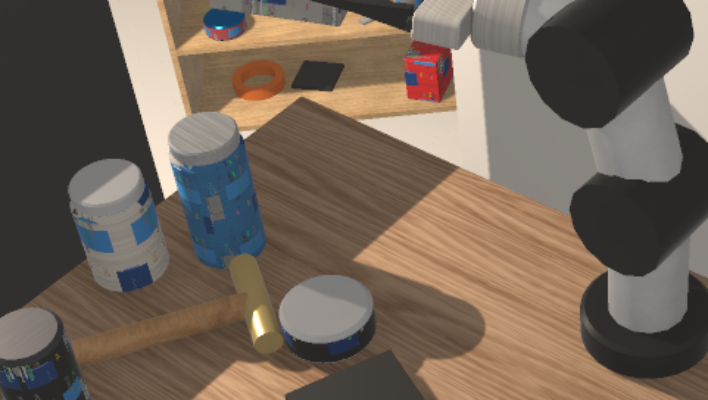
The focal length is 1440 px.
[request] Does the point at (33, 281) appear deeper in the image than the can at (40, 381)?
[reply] Yes
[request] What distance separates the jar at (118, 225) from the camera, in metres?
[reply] Roughly 1.32m
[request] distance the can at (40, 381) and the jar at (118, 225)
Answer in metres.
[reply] Roughly 0.20m
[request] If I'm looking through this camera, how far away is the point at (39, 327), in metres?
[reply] Roughly 1.18m
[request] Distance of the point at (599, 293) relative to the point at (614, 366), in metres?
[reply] Roughly 0.07m
